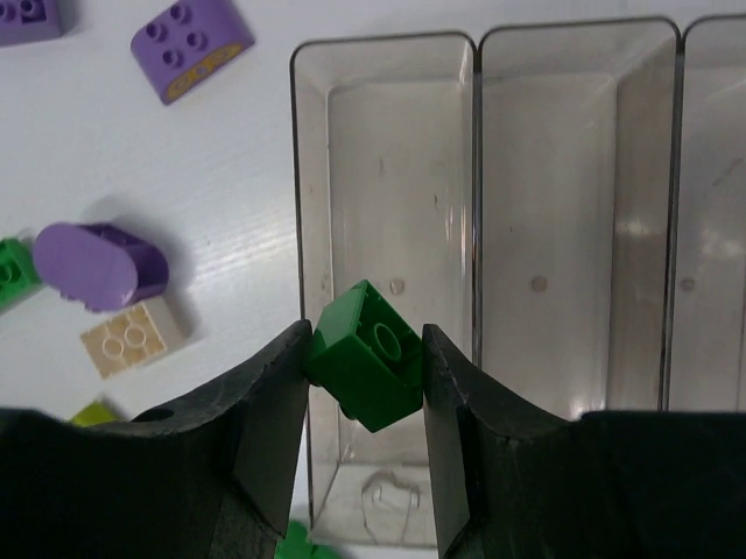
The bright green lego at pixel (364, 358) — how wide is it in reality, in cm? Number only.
4.3

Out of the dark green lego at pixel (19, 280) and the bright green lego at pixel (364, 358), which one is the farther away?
dark green lego

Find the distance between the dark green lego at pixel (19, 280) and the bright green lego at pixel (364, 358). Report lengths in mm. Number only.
265

